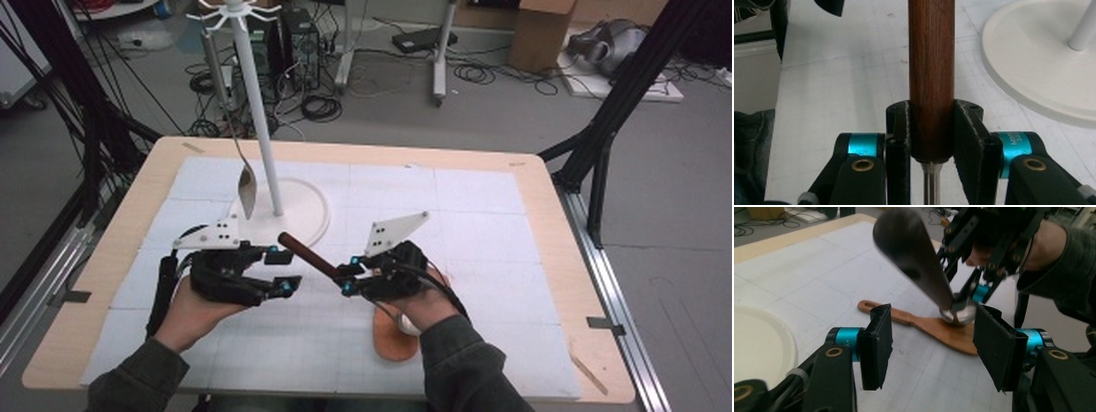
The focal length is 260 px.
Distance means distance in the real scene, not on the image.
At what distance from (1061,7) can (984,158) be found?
0.357 m

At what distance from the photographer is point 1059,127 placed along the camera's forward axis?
0.253 metres

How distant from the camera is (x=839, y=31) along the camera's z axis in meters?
0.352

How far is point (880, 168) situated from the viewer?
0.064m

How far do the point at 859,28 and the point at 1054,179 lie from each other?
1.099 ft

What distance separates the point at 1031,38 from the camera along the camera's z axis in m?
0.317

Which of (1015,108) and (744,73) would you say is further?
(744,73)

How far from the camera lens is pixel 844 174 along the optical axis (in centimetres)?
6.2

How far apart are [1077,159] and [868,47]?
0.253 metres

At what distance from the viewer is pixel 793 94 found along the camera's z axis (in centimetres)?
28.5

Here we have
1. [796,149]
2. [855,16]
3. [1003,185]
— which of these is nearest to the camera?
[1003,185]

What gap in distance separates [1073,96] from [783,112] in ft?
0.967

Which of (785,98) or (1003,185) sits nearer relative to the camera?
(1003,185)

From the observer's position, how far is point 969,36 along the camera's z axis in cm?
33.8

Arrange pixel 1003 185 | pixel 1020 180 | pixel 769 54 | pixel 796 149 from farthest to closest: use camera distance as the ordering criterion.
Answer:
pixel 769 54, pixel 796 149, pixel 1003 185, pixel 1020 180

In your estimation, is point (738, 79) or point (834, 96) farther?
point (738, 79)

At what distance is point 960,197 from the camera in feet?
0.696

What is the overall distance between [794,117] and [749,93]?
1071 millimetres

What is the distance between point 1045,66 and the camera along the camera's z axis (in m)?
0.288

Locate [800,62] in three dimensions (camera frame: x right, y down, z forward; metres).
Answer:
(-0.140, -0.049, 0.318)

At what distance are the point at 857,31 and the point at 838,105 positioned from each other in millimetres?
125

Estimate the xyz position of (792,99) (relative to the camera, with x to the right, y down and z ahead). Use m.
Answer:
(-0.134, -0.003, 0.281)

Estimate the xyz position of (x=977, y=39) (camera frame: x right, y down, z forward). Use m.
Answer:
(0.077, -0.079, 0.335)
